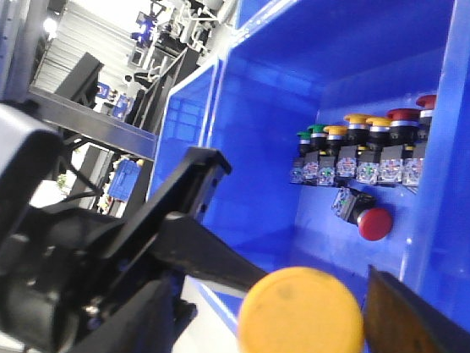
[request] The red button at 376,220 closer than 200 millimetres to the fingertips? Return a boolean.
[reply] false
[request] Sideways, where's the yellow button at 301,338 compared to the fingertips in mm? Just the number. Count right as positive.
[reply] +8
[request] how far away is the yellow button at 301,338 from the camera in this shot
Report lengths in mm. Just the number.
[reply] 112
[request] If I want the jaws centered on the yellow button at 301,338 vertically in the wrist view, how far up or down do I go in mm? Just the number. Positive means down.
[reply] +5
